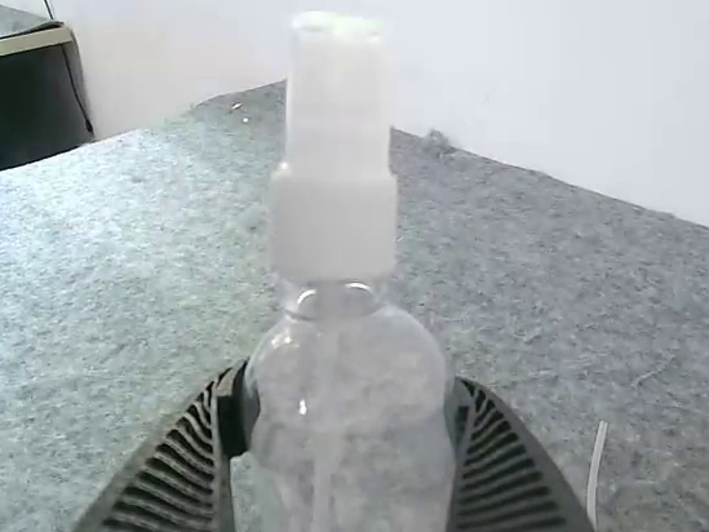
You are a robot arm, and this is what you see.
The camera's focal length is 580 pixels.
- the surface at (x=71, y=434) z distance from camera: 11.6 inches
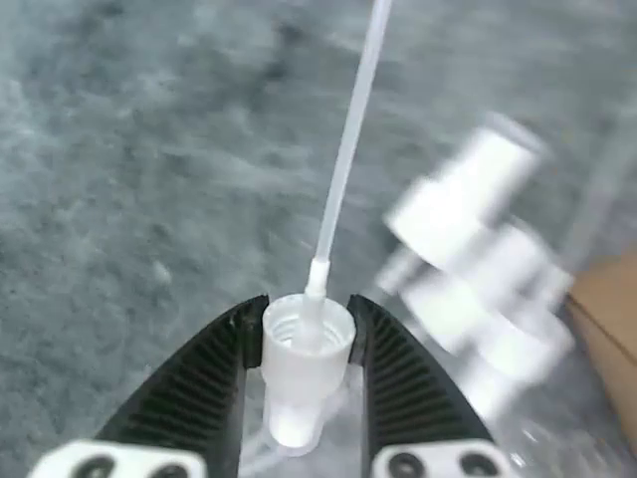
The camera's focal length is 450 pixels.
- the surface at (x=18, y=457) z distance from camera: 7.0 inches
